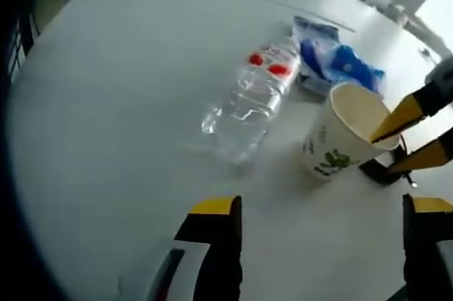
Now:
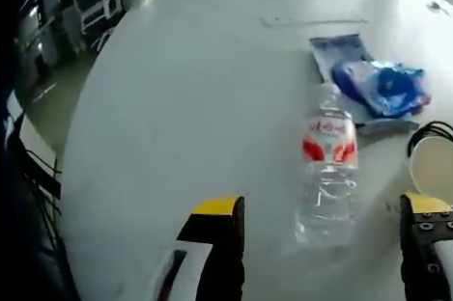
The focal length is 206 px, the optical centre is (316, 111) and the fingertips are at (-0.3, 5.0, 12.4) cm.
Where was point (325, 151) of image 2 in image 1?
[263, 62]
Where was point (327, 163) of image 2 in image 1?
[262, 69]
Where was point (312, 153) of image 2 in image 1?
[251, 60]
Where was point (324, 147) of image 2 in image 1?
[264, 59]
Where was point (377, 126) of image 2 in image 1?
[320, 86]
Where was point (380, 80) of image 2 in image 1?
[338, 55]
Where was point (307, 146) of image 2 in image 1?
[251, 56]
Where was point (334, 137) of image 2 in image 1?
[277, 59]
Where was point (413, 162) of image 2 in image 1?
[335, 91]
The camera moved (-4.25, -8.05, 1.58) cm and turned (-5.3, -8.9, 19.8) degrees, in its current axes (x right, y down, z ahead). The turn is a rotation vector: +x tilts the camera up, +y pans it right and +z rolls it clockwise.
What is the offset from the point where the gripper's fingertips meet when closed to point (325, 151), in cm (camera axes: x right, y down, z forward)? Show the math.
In image 1: (263, 62)
Lens distortion: small
With the camera's turn undone = (263, 62) rotated by (5.3, 8.9, -19.8) degrees = (278, 59)
Shift in y = 59 - 151 = -92 px
Pixels from centre = 59 - 111 = -52 px
Depth = (focal length * move down - pixels from centre * move ahead) / shift = (206 * (-8.05) - (-52) * 1.58) / (-92) = (-1658.3 - (-82.16)) / (-92) = -1576.14 / (-92) = 17.1 cm
Right of the camera = (x - centre x) * depth / focal length = (325 - 316) * 17.1 / 206 = 0.7 cm
Down from the camera = (y - centre y) * depth / focal length = (151 - 111) * 17.1 / 206 = 3.3 cm
From the fingertips = (right, down, depth) - fingertips = (0.7, 3.3, 17.1) - (-0.3, 5.0, 12.4) = (1.0, -1.7, 4.7) cm
Between the fingers? no
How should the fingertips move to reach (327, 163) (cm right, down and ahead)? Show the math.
In image 1: (262, 69)
Lens distortion: small
With the camera's turn undone = (262, 69) rotated by (5.3, 8.9, -19.8) degrees = (280, 66)
Shift in y = 66 - 163 = -97 px
Pixels from centre = 66 - 111 = -45 px
Depth = (focal length * move down - pixels from centre * move ahead) / shift = (206 * (-8.05) - (-45) * 1.58) / (-97) = (-1658.3 - (-71.1)) / (-97) = -1587.2 / (-97) = 16.4 cm
Right of the camera = (x - centre x) * depth / focal length = (327 - 316) * 16.4 / 206 = 0.9 cm
Down from the camera = (y - centre y) * depth / focal length = (163 - 111) * 16.4 / 206 = 4.1 cm
From the fingertips = (right, down, depth) - fingertips = (0.9, 4.1, 16.4) - (-0.3, 5.0, 12.4) = (1.2, -0.9, 4.0) cm
Between the fingers? no
